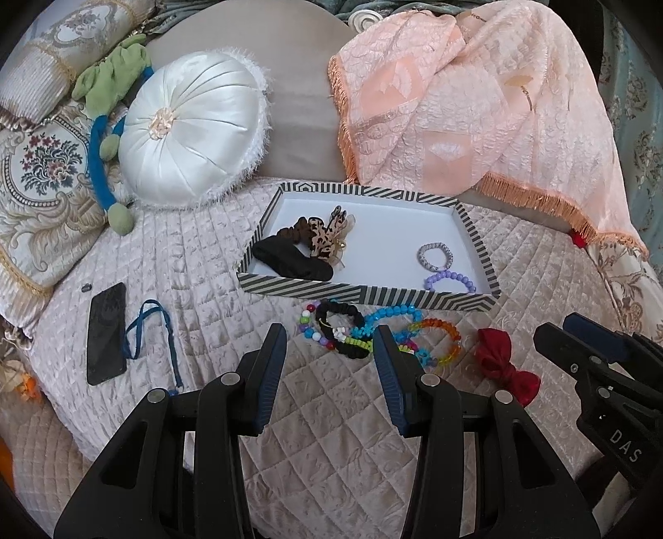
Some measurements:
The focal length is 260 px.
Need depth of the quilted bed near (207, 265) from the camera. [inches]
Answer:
13.5
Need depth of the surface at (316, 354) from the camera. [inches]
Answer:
10.0
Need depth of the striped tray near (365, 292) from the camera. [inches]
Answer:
11.1
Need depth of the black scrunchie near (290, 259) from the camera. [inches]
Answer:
11.5
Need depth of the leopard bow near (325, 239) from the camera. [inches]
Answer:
12.7
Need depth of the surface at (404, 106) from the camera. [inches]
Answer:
15.4
